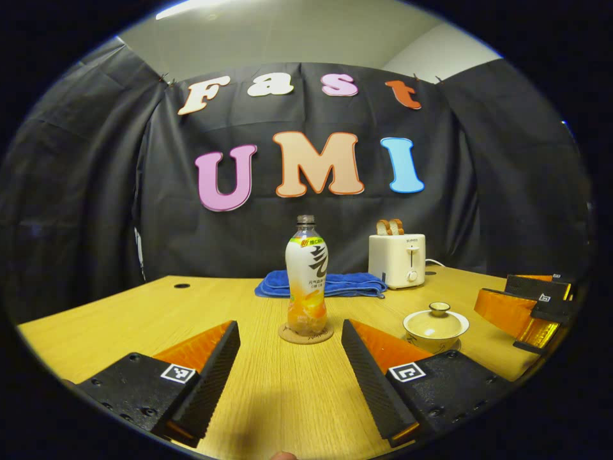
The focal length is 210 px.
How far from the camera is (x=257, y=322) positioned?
1.125 feet

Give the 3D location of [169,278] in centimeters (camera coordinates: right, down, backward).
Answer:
(-53.0, 21.6, -64.4)

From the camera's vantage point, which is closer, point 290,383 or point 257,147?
point 290,383

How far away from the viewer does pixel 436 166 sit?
2.613 feet

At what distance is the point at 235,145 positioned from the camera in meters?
0.78

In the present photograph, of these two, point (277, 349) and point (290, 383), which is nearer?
point (290, 383)

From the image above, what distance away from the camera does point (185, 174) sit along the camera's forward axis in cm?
75.4

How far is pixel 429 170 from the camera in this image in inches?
31.84

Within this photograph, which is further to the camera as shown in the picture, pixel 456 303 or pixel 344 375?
pixel 456 303

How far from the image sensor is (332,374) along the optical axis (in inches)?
7.07

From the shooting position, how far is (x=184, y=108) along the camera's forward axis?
2.445 feet

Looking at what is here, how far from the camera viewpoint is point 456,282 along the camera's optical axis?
0.51 m

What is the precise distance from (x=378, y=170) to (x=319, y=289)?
73.5cm

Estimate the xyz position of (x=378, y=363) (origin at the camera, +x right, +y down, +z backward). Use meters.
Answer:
(0.040, 0.079, -0.080)

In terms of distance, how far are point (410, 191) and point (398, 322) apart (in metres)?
0.69

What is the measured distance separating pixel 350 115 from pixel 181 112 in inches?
33.88

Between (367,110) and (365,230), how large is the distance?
0.69 metres
